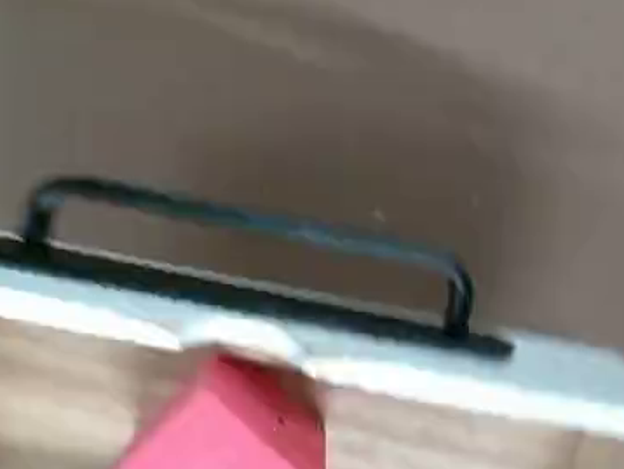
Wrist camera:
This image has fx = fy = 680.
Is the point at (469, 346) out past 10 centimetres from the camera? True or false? True
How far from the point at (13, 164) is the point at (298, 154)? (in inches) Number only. 6.4
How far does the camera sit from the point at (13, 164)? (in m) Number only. 0.394
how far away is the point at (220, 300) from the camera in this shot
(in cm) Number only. 24.7
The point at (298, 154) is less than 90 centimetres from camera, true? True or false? True
